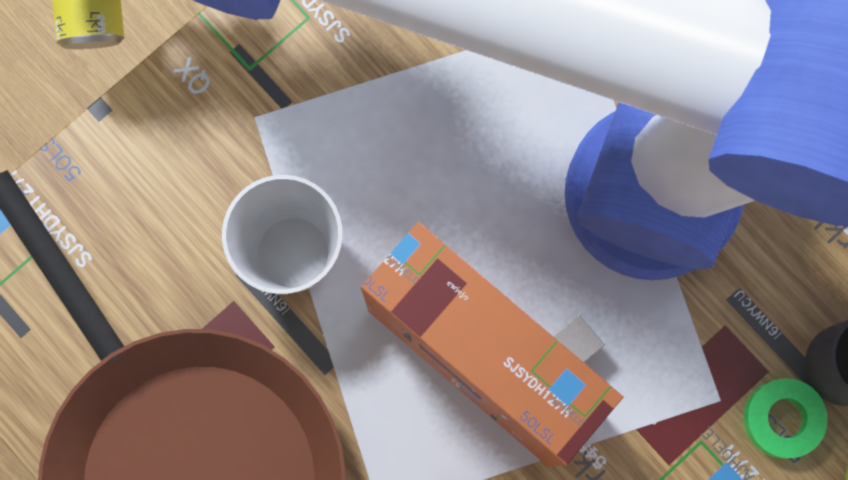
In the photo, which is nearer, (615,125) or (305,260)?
(615,125)

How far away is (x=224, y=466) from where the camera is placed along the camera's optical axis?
1.21m

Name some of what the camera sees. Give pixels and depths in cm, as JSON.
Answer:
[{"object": "box", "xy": [488, 348], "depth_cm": 106.2}, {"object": "cup", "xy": [282, 234], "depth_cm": 123.5}]

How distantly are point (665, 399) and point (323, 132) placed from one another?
0.36 m

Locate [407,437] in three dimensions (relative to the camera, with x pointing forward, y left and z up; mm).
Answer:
(1213, 13, -160)

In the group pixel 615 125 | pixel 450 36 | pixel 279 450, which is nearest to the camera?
pixel 450 36

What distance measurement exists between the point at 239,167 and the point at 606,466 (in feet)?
1.28

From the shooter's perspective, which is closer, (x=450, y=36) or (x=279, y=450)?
(x=450, y=36)

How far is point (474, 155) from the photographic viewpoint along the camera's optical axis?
1250 mm

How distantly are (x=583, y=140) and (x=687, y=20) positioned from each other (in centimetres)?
36.8

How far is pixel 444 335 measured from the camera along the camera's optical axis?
1.06 metres

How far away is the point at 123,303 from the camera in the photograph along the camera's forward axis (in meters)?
1.23

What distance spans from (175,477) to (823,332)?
53.6 centimetres

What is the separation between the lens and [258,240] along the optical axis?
122.8cm

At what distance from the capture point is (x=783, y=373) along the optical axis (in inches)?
48.11

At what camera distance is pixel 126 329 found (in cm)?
122.7

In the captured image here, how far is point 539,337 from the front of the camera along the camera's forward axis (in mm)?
1064

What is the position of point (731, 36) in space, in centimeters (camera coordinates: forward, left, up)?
(84.2, -17.3, 11.5)
